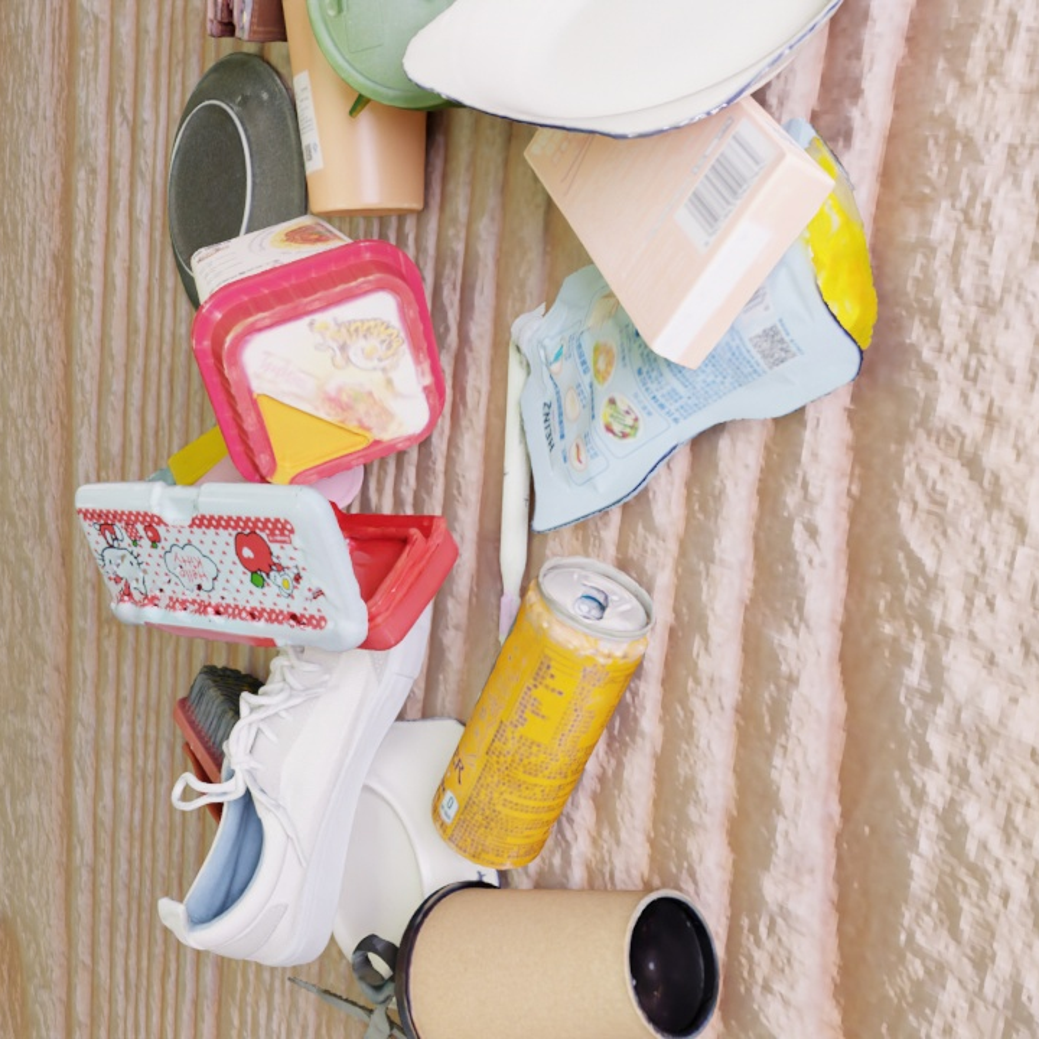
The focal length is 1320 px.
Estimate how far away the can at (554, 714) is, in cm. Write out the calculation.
Endpoints: (609, 565), (473, 862)
Physical size ≈ 14.8 cm
Size in the image = √((609 − 473)² + (862 − 565)²) = 327 px
Depth = focal length × physical size ÷ size in the image = 1320 × 14.8 ÷ 327 = 59.7 cm
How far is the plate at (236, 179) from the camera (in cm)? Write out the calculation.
Endpoints: (254, 54), (193, 308)
Physical size ≈ 16.8 cm
Size in the image = √((254 − 193)² + (308 − 54)²) = 261 px
Depth = focal length × physical size ÷ size in the image = 1320 × 16.8 ÷ 261 = 85.0 cm
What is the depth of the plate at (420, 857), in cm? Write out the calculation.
Endpoints: (400, 720), (400, 942)
Physical size ≈ 12.1 cm
Size in the image = 942 − 720 = 222 px
Depth = focal length × physical size ÷ size in the image = 1320 × 12.1 ÷ 222 = 71.9 cm
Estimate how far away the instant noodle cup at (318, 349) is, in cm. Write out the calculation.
Endpoints: (278, 223), (355, 465)
Physical size ≈ 13.2 cm
Size in the image = √((355 − 278)² + (465 − 223)²) = 254 px
Depth = focal length × physical size ÷ size in the image = 1320 × 13.2 ÷ 254 = 68.6 cm
